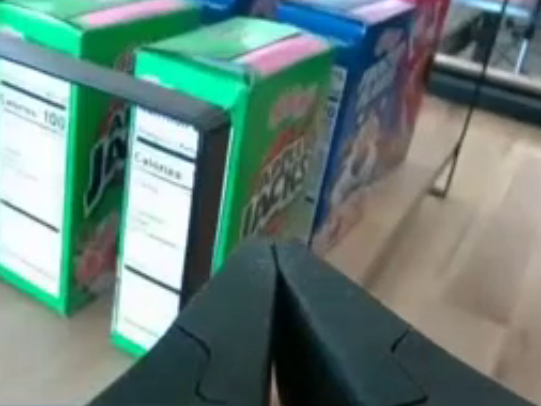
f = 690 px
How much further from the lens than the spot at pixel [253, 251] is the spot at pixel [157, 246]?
12.9 centimetres

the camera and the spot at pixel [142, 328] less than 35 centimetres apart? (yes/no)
Yes

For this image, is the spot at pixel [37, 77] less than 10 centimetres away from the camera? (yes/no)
No

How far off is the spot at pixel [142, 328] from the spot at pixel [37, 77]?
9.7 centimetres

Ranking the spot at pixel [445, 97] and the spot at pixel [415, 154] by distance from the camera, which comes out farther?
The spot at pixel [445, 97]

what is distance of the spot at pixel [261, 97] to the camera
20.7 centimetres

